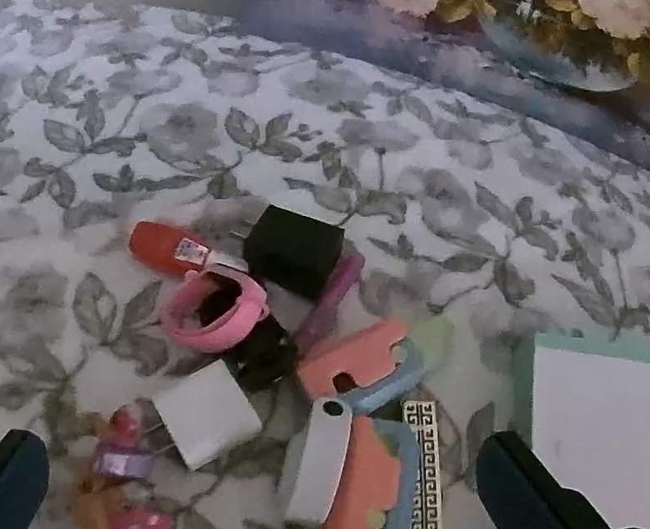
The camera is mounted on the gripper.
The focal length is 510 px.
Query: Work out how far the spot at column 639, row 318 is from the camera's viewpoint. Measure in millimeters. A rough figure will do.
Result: 342 millimeters.
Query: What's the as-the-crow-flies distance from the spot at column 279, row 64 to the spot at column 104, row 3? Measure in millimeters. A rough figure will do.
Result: 247 millimeters.
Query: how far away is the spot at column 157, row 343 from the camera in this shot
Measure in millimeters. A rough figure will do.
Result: 276 millimeters.
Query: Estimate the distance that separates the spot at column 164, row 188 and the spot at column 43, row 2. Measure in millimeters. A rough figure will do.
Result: 388 millimeters.
